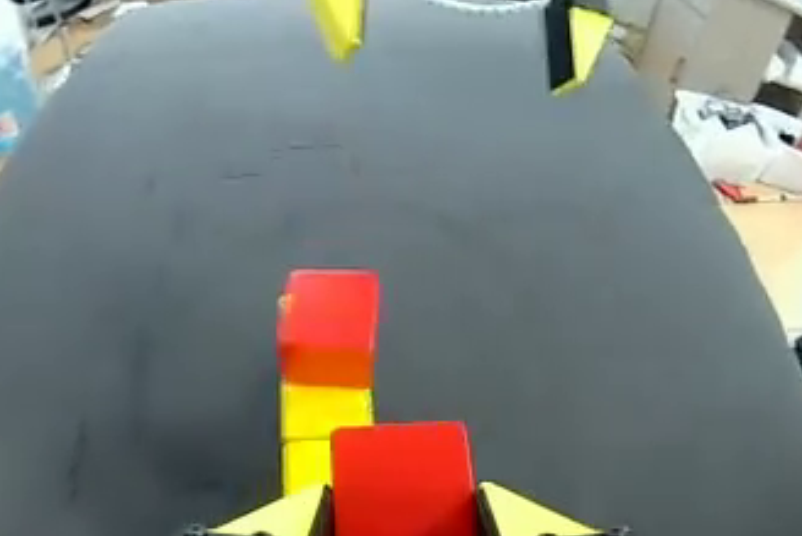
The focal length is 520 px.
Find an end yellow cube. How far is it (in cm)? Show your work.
Pixel: (311, 407)
Edges: (282, 412), (372, 412)
Size in pixels = 372 − 282 = 90 px
Actual size ≈ 3.3 cm
Distance from the camera = focal length × actual size / size in pixels = 520 × 3.3 / 90 = 19.1 cm
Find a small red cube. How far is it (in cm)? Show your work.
Pixel: (404, 480)
Edges: (332, 495), (472, 489)
Size in pixels = √((472 − 332)² + (495 − 489)²) = 140 px
Actual size ≈ 3.1 cm
Distance from the camera = focal length × actual size / size in pixels = 520 × 3.1 / 140 = 11.5 cm
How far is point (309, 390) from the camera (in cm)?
18.3
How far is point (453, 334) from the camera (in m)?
0.312
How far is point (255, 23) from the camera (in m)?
0.550
